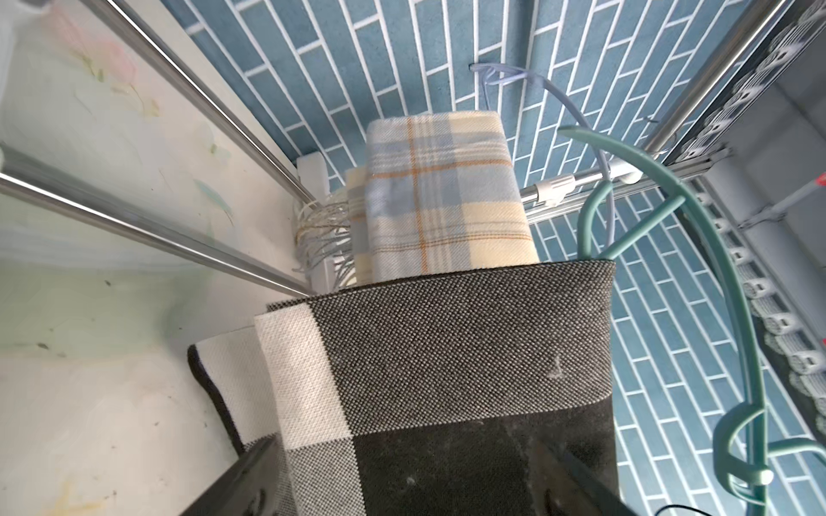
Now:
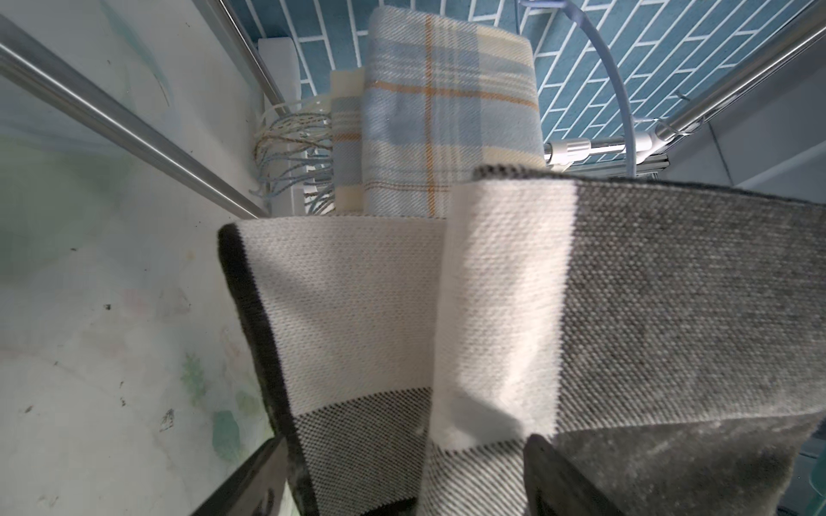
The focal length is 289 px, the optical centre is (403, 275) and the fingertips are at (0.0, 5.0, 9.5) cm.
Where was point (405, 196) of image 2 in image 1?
[402, 255]
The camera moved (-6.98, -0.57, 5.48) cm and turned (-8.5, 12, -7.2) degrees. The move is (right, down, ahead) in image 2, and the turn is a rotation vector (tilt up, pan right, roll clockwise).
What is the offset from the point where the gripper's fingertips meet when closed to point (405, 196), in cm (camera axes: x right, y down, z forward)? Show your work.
In image 1: (402, 255)
Lens distortion: small
With the camera's turn undone = (402, 255) rotated by (8.5, -12, 7.2) degrees = (345, 206)
Shift in x = 345 - 405 = -60 px
Pixels from centre = 345 - 403 = -58 px
Depth = (focal length × move right - pixels from centre × move ahead) / shift = (289 × (-6.98) - (-58) × 5.48) / (-60) = (-2017.22 - (-317.84)) / (-60) = -1699.38 / (-60) = 28.3 cm
Right of the camera ≈ 0.2 cm
Down from the camera ≈ -7.3 cm
From the fingertips = (right, down, depth) - fingertips = (0.2, -7.3, 28.3) - (0.0, 5.0, 9.5) = (0.2, -12.3, 18.8) cm
Between the fingers? no
